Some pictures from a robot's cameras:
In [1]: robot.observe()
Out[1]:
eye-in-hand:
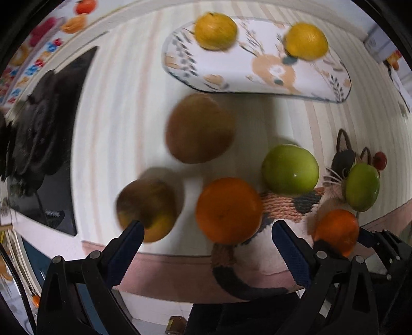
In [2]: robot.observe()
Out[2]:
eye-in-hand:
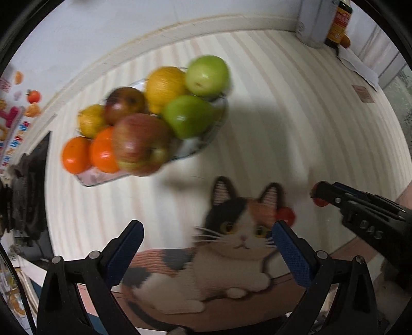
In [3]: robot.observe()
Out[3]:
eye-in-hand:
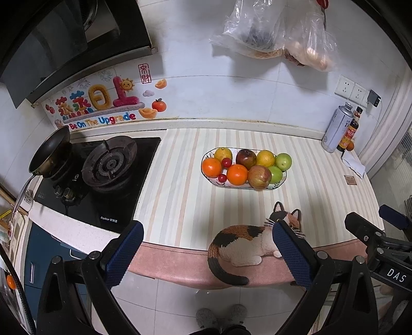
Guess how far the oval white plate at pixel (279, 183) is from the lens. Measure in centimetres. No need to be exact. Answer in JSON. {"value_cm": 45}
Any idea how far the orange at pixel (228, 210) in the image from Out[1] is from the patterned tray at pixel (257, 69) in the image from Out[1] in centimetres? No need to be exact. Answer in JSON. {"value_cm": 18}
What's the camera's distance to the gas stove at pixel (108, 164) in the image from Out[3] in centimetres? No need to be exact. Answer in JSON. {"value_cm": 52}
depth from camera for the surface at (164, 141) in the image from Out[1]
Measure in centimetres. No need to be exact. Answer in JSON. {"value_cm": 18}
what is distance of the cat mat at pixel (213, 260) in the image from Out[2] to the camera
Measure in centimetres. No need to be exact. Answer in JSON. {"value_cm": 18}
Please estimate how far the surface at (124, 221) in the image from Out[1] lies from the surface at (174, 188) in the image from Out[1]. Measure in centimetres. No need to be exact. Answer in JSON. {"value_cm": 7}
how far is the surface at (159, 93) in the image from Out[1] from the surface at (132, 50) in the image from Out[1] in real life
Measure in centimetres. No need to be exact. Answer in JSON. {"value_cm": 13}
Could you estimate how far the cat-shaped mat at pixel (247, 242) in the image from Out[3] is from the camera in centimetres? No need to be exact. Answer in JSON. {"value_cm": 37}
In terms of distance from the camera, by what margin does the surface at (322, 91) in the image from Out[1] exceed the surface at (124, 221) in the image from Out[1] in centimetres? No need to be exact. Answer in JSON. {"value_cm": 3}
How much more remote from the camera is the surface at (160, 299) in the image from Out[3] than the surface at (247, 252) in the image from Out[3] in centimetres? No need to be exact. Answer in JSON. {"value_cm": 47}
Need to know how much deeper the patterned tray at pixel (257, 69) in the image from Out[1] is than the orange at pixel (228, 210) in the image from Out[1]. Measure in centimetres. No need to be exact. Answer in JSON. {"value_cm": 4}
